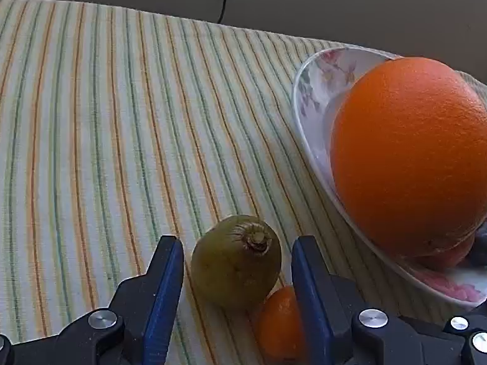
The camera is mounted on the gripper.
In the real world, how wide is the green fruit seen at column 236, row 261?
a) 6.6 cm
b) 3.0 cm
b)
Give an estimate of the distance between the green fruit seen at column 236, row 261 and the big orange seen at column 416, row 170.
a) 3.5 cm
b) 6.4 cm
b)
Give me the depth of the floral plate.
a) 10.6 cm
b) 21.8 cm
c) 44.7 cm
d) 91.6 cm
b)
